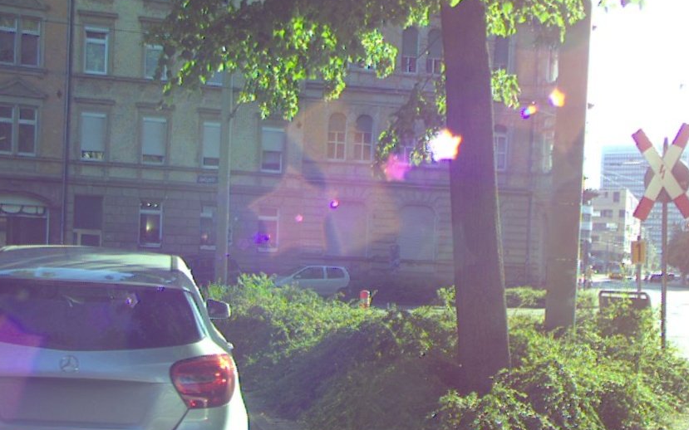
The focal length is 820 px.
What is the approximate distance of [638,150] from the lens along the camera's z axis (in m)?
12.3

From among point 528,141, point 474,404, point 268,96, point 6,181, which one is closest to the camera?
point 474,404

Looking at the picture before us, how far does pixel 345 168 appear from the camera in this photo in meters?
39.6

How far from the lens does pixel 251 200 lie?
37.7 meters

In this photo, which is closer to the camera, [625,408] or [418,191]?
[625,408]

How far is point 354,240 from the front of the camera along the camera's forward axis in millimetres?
40061

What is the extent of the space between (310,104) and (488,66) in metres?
31.5

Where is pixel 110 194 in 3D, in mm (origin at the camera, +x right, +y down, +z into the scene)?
(-10249, -909, 34844)

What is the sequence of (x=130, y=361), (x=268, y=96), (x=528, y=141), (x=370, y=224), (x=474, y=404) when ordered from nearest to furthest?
(x=130, y=361) → (x=474, y=404) → (x=268, y=96) → (x=370, y=224) → (x=528, y=141)

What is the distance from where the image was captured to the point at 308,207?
3884 cm

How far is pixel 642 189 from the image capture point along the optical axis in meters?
12.3

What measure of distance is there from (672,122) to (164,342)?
391 inches

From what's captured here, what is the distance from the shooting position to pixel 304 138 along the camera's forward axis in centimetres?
3899

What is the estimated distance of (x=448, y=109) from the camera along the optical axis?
6763mm

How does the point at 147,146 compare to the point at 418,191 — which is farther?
the point at 418,191

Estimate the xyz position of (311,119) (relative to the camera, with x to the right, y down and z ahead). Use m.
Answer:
(-1.67, -4.27, 39.09)

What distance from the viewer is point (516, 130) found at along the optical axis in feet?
140

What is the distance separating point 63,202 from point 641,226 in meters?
25.3

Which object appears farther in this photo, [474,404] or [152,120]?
[152,120]

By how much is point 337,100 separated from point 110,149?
433 inches

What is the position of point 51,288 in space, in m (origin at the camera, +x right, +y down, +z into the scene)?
(-1.40, 0.34, 3.75)

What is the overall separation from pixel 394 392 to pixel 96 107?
1239 inches

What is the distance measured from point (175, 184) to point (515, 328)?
28730 mm
